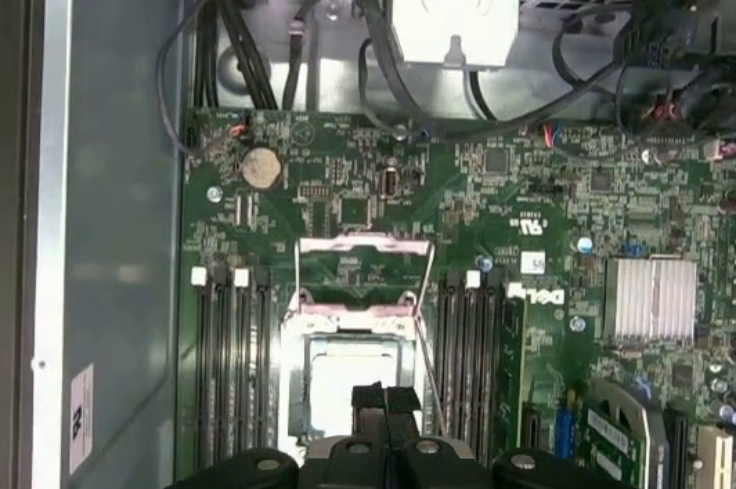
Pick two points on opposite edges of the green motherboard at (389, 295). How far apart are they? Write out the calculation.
Real size ≈ 30.4 cm
Edges: (180, 294), (733, 297)
Size in pixels = sqrt((733 - 180)^2 + (297 - 294)^2) = 553 px
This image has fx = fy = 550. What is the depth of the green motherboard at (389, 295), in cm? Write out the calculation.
Distance = focal length * real size / size in pixels = 550 * 30.4 / 553 = 30.2 cm
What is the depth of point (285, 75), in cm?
30.3
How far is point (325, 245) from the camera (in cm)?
28.8
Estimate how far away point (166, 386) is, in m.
0.275
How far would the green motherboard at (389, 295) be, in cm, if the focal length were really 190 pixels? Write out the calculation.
Distance = focal length * real size / size in pixels = 190 * 30.4 / 553 = 10.4 cm
